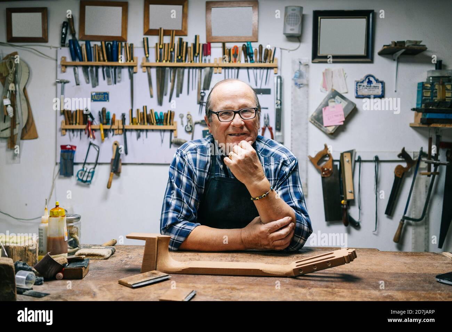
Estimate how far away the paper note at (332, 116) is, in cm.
364.5
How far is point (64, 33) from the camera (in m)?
3.71
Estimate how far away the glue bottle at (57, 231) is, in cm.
157.1
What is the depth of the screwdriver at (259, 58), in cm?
361.7
